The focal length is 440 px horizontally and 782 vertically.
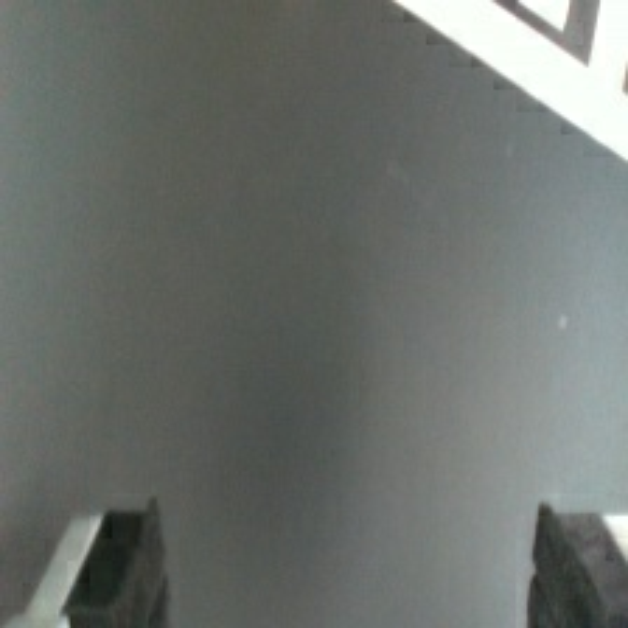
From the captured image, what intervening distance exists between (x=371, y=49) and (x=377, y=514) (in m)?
0.098

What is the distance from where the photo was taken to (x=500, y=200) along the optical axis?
0.169 meters

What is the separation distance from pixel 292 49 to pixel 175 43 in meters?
0.043

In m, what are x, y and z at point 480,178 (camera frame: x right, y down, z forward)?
(0.062, -0.028, 0.169)

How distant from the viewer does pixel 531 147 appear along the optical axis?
171 millimetres

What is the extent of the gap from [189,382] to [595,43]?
17.2 cm

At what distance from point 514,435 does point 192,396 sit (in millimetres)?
117

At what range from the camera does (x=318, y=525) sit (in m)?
0.157

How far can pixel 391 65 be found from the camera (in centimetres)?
16.9

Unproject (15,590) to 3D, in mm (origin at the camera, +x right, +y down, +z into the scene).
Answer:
(-103, 54, 150)

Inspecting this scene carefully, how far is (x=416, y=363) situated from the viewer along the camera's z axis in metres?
0.163

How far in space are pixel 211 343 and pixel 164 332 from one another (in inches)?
0.67

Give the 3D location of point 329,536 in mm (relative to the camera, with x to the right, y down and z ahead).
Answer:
(4, 45, 157)

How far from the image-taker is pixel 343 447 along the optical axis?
159mm

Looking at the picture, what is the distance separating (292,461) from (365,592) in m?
0.037

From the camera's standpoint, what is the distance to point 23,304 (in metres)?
0.156

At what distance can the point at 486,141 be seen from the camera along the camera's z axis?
17.0 cm

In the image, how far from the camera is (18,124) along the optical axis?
6.31 inches
